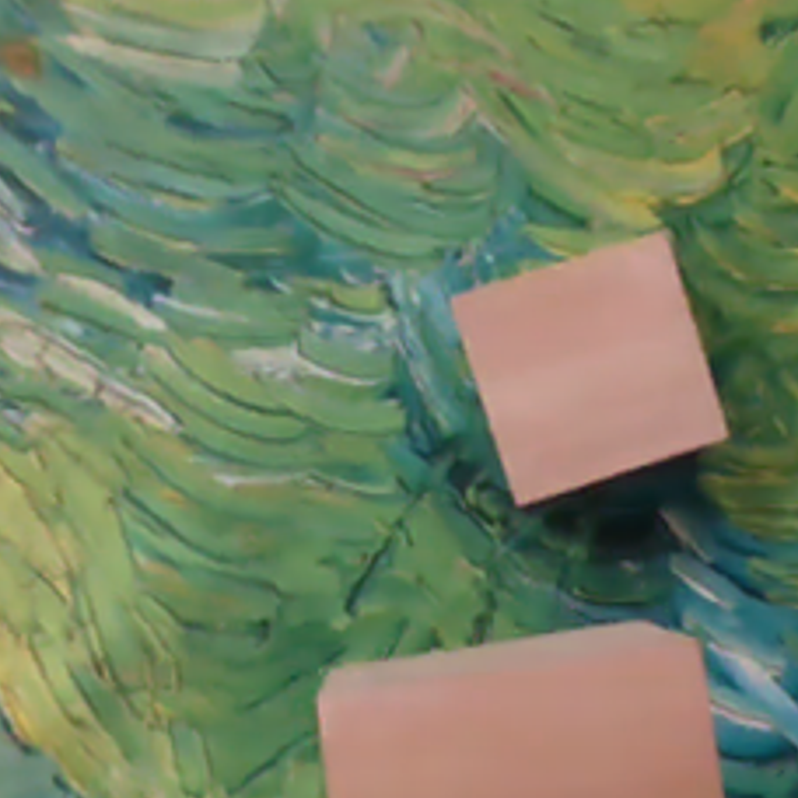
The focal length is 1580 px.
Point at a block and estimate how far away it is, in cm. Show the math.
Pixel: (582, 348)
Endpoints: (485, 402), (699, 333)
Apparent size = √((699 − 485)² + (402 − 333)²) = 225 px
Real size ≈ 5.9 cm
Distance = focal length × real size / apparent size = 1580 × 5.9 / 225 = 41.4 cm
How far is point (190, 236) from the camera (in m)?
0.46
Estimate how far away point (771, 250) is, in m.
0.48
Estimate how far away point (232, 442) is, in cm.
46.7
